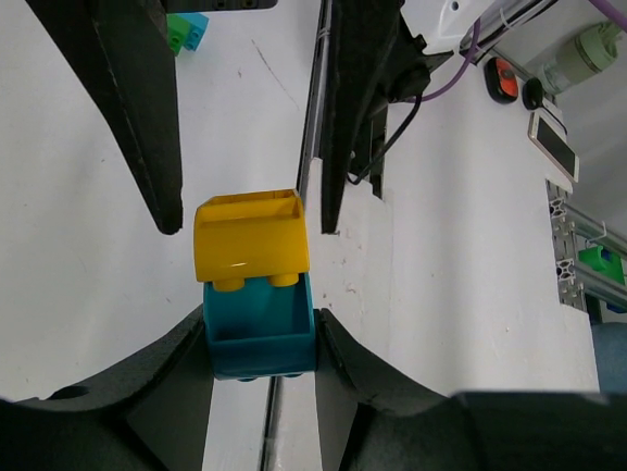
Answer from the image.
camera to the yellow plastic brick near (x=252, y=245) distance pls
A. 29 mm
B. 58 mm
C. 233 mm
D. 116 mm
D.
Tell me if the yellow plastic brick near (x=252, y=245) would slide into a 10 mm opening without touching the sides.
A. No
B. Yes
A.
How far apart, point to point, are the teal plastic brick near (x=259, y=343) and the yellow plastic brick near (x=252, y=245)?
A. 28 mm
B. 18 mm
A.
